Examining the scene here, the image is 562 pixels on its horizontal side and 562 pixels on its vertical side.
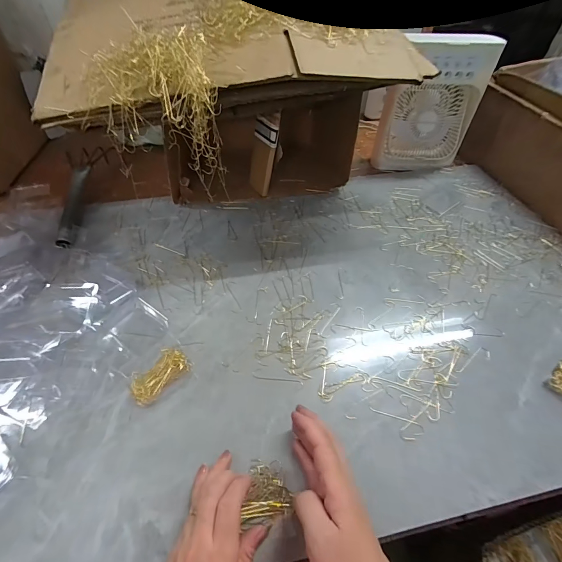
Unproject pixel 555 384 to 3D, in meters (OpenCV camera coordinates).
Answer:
(0.345, 0.130, 0.393)

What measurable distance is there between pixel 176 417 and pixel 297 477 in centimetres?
15.0

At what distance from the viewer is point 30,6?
71.2 cm

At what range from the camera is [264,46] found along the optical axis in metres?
0.412

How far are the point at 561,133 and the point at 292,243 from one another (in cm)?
52.8

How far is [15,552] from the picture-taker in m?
0.287

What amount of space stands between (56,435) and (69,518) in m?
0.087

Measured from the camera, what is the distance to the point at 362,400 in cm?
37.8

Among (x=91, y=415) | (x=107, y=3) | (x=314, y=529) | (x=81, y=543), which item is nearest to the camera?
(x=314, y=529)

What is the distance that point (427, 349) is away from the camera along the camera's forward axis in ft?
1.398

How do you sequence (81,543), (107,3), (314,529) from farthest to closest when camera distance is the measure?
(107,3) > (81,543) > (314,529)

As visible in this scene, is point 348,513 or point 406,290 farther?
point 406,290

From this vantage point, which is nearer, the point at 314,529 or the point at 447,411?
the point at 314,529

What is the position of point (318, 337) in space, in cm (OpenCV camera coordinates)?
(5.2, 7.8, 43.4)

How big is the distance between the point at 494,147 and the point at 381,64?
0.466 m

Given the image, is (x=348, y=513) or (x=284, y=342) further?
(x=284, y=342)

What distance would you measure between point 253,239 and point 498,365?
414 millimetres

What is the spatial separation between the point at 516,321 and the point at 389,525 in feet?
1.116

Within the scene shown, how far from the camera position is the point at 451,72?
607 millimetres

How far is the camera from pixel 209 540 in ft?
0.825

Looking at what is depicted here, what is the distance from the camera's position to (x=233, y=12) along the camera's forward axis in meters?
0.439

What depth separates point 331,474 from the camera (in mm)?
262

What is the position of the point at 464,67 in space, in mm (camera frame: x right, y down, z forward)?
(354, -413, 604)
